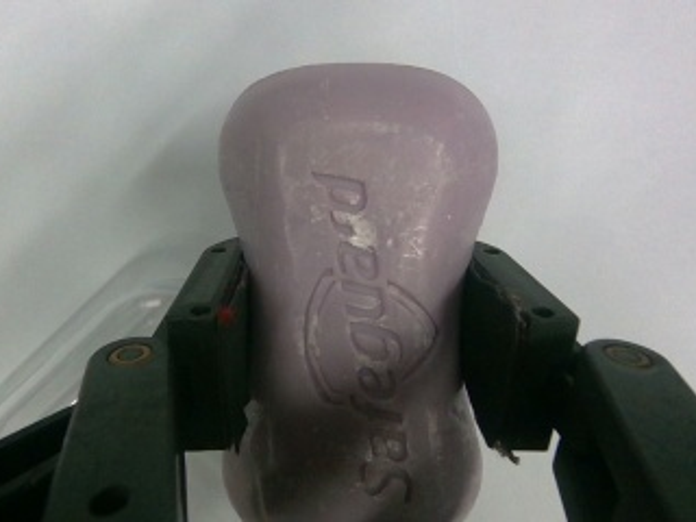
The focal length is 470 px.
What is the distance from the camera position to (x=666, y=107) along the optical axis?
0.153 m

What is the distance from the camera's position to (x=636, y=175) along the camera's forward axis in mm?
153

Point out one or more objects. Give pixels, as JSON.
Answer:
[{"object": "lid", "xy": [79, 349]}]

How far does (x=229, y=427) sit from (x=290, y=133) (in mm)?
45

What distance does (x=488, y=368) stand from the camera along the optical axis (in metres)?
0.077

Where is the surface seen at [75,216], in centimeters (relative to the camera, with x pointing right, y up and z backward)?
(-8.4, 1.4, -13.7)

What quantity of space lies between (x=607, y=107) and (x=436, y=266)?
0.379 feet

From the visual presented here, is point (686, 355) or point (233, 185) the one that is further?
point (686, 355)

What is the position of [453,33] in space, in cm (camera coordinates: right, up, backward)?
(3.2, 6.9, -14.6)

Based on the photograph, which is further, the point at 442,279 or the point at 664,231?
the point at 664,231

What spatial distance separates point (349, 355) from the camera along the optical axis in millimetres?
69

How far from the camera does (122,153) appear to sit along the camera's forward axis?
5.44 inches

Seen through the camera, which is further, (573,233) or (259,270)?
(573,233)

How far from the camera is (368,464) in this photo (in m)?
0.070

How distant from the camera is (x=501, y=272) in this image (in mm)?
84

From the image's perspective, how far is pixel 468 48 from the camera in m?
0.147

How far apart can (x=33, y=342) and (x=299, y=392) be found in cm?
11.3

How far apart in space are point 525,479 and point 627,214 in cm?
8.9
